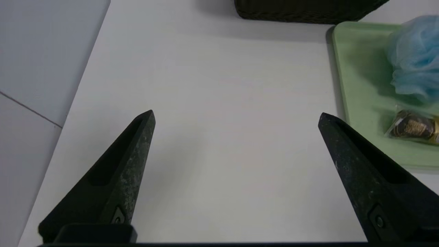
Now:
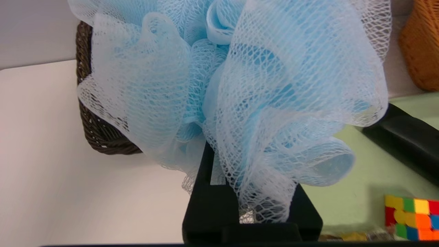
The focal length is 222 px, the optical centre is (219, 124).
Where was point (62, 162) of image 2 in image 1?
[162, 23]
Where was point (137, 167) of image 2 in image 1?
[227, 37]
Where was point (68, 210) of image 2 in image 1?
[160, 56]
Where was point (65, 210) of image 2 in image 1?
[158, 55]
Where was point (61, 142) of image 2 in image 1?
[164, 9]
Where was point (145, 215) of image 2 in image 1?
[230, 72]
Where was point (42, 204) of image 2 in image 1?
[139, 47]
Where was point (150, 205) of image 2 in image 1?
[235, 66]
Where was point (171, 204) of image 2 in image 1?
[255, 69]
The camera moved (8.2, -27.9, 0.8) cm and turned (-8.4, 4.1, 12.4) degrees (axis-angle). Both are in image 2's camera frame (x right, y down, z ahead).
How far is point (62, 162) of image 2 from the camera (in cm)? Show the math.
Same point in image 1: (162, 23)
Lens distortion: small
With the camera's turn undone = (162, 23) rotated by (8.4, -4.1, -12.4) degrees = (113, -4)
Parallax in y = -4 - 162 = -166 px
Pixels from centre = -4 - 124 = -128 px
Depth = (focal length × move down - pixels from centre × move ahead) / parallax = (222 × (-27.9) - (-128) × 0.8) / (-166) = (-6193.8 - (-102.4)) / (-166) = -6091.4 / (-166) = 36.7 cm
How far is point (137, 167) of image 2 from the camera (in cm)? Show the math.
Same point in image 1: (227, 37)
Lens distortion: small
With the camera's turn undone = (227, 37) rotated by (8.4, -4.1, -12.4) degrees = (187, -1)
Parallax in y = -1 - 167 = -168 px
Pixels from centre = -1 - 124 = -125 px
Depth = (focal length × move down - pixels from centre × move ahead) / parallax = (222 × (-27.9) - (-125) × 0.8) / (-168) = (-6193.8 - (-100)) / (-168) = -6093.8 / (-168) = 36.3 cm
